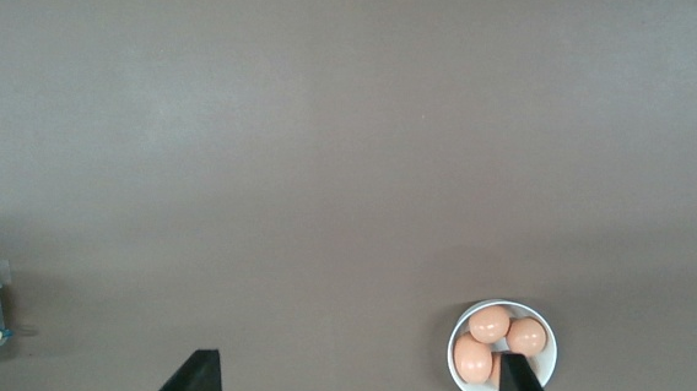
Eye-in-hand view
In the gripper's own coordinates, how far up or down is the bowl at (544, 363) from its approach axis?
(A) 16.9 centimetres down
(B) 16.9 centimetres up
A
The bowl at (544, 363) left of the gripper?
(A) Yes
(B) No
B
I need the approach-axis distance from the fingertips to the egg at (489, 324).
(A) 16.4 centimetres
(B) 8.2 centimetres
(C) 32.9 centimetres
C
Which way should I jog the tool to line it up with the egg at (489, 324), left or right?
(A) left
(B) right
B
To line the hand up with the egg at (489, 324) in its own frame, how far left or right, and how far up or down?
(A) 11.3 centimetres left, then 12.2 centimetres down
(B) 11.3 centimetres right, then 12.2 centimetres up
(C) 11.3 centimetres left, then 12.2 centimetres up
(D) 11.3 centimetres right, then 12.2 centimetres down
D
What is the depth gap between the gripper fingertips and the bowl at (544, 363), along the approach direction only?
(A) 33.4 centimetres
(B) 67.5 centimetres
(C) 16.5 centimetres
A
